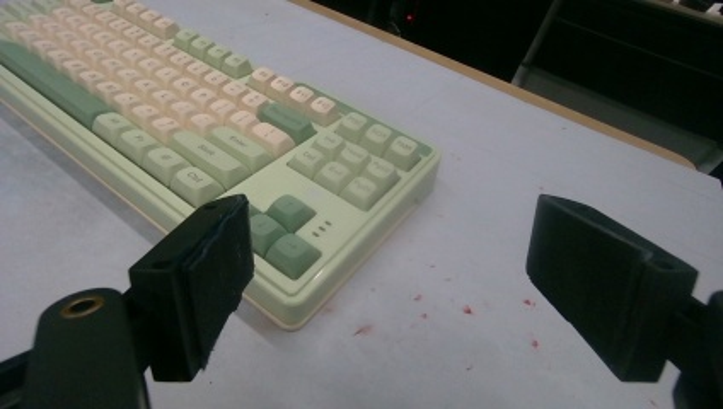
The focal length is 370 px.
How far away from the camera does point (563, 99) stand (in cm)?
152.7

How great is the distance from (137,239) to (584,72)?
169.0cm

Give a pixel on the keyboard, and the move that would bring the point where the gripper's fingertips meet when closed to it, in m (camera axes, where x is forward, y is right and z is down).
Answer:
[256,154], offset (0.099, -0.068, -0.035)

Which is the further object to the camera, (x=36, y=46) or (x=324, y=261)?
(x=36, y=46)

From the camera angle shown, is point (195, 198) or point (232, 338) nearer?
point (232, 338)

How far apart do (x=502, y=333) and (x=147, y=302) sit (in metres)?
0.177

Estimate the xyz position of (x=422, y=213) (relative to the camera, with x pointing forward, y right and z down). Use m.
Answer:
(0.249, 0.041, 0.006)

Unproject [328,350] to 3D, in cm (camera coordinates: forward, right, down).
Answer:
(16.7, -1.5, 6.6)

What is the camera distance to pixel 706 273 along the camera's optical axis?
0.872ft

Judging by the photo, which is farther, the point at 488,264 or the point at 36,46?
the point at 36,46

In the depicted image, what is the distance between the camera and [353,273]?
0.200 metres

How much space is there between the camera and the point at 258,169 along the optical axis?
21.2 centimetres

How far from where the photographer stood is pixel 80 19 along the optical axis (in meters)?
0.298

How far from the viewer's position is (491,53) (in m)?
1.634

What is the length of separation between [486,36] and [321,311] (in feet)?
5.727

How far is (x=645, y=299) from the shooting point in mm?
66

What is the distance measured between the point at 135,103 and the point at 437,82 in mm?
308

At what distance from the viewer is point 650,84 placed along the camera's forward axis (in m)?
1.359
